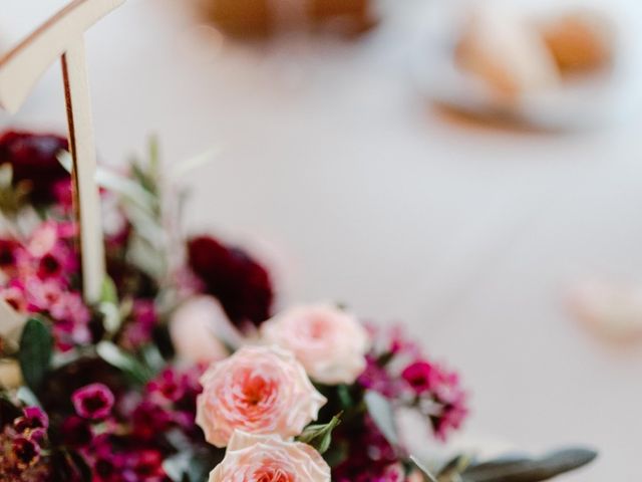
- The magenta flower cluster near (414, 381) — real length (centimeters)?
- 5.0 cm end to end.
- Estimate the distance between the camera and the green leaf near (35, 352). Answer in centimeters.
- That's 45.4 cm.
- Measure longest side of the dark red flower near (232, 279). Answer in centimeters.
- I'd put the dark red flower near (232, 279) at 4.8 cm.
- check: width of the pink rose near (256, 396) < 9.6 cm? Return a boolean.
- True
